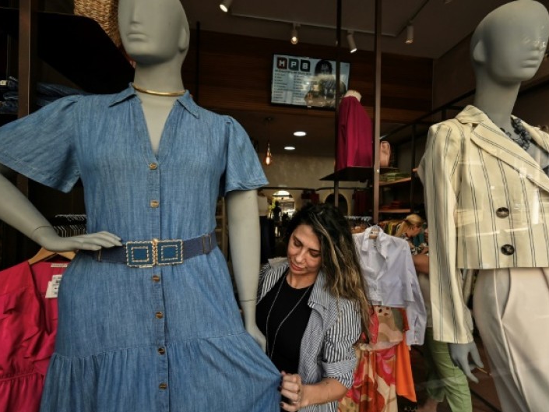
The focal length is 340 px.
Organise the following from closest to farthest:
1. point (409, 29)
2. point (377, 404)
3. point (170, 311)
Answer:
1. point (170, 311)
2. point (377, 404)
3. point (409, 29)

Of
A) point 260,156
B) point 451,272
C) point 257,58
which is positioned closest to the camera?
point 451,272

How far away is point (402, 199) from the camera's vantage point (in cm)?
401

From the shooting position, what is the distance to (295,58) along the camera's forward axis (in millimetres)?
4175

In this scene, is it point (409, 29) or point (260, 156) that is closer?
point (409, 29)

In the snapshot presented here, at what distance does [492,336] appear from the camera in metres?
1.04

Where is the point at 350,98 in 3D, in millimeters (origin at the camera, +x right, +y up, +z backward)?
(650, 916, -2830)

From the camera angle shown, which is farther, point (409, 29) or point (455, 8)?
point (409, 29)

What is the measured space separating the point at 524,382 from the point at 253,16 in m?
3.80

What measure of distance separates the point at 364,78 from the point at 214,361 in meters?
4.22

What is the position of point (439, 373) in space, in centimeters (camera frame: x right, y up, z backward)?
(94, -95, -185)

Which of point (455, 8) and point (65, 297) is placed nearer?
point (65, 297)

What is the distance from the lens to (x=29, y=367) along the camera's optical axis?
133 centimetres

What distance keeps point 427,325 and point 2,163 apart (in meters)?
2.08

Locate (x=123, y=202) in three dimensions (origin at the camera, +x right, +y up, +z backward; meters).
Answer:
(-0.38, 0.01, -0.90)

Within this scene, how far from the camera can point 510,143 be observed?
3.56 feet

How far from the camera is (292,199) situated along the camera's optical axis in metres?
5.22

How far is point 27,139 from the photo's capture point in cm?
94

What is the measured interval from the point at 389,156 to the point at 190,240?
3087 mm

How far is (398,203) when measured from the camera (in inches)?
161

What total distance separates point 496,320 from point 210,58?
403 cm

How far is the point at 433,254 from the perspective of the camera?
1.16 meters

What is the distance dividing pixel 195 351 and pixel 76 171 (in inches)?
23.9
